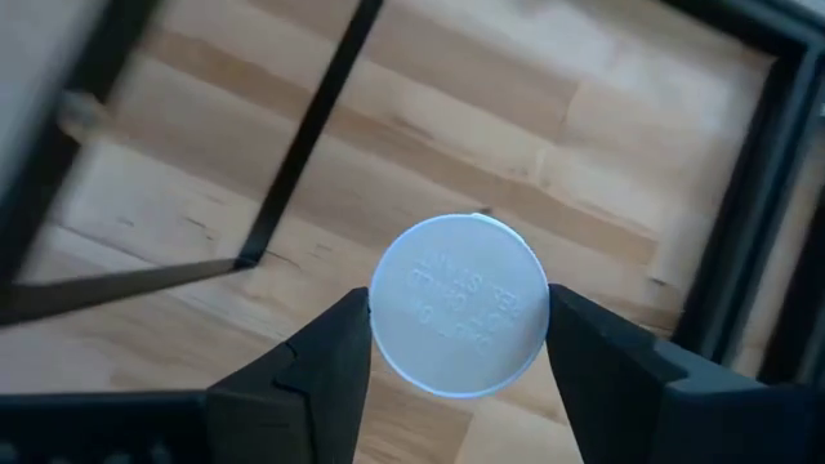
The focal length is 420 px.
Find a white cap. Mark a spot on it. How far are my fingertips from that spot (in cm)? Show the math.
Where the fingertips would meet: pixel (460, 305), depth ≈ 10.9 cm
White cap: pixel (459, 294), depth ≈ 9.9 cm
Ahead = object depth - fingertip depth = 9.9 - 10.9 = -1.0 cm
Right of the fingertips ≈ -0.1 cm
Down from the fingertips ≈ -0.4 cm
Total distance = √(ahead² + right² + down²) = √((-1.0)² + (-0.1)² + (-0.4)²) = 1.1 cm
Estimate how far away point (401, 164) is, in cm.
20.9
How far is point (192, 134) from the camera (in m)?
0.198
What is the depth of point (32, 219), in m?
0.189
